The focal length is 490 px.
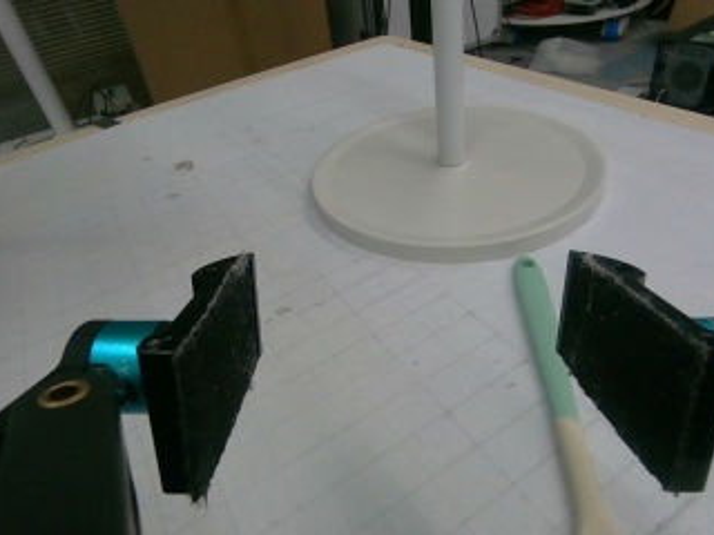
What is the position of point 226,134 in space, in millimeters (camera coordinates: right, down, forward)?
(-132, -135, 490)

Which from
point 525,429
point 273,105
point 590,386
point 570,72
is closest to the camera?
point 590,386

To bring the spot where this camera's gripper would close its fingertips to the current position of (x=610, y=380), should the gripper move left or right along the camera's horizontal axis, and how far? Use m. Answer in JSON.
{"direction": "right", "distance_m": 0.035}

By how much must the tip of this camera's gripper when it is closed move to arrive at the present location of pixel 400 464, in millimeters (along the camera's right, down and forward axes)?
(8, 69, 77)

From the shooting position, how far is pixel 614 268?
8.8 cm

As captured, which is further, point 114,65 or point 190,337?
point 114,65

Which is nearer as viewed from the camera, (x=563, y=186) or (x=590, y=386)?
(x=590, y=386)

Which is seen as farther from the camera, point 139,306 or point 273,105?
point 273,105

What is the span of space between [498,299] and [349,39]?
232.7 cm

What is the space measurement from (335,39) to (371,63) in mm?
1925

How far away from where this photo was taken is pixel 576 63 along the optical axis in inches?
87.25

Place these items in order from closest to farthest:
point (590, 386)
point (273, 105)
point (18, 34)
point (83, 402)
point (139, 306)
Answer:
point (83, 402) < point (590, 386) < point (139, 306) < point (273, 105) < point (18, 34)

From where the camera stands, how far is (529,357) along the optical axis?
22.0 cm

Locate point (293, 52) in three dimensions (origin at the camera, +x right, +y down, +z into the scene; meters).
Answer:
(-0.255, -0.867, 1.943)

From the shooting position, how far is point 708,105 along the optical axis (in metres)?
1.35

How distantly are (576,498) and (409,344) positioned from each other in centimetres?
9.6

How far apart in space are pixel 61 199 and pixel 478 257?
0.37 m

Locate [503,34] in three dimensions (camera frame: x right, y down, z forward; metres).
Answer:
(0.785, -1.252, 2.581)

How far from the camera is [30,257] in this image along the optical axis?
1.169 ft

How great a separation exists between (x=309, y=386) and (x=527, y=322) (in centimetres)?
10.9

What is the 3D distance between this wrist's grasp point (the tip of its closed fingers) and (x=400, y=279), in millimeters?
164

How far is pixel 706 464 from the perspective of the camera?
6.8cm

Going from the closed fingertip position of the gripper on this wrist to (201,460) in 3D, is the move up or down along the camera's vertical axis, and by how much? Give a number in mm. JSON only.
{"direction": "down", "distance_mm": 22}

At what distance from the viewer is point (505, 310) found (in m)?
0.24

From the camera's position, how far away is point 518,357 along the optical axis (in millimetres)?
221

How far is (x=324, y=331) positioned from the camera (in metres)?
0.25

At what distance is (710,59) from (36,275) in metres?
1.60
